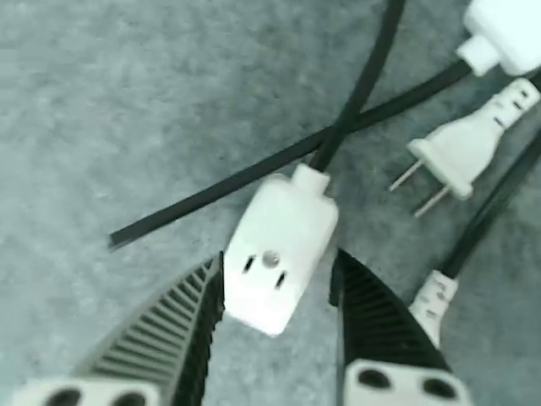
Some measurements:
1. Along the viewing direction, how far away is the white two-prong plug at [461, 153]? [inches] Just the number.
6
2. The white two-prong plug at [461, 153] is how far from the white rectangular plastic outlet socket at [284, 229]? [inches] Just the number.
3
3. Can the hand, opened 0.52 inches, get around the white rectangular plastic outlet socket at [284, 229]? (Y/N)
N
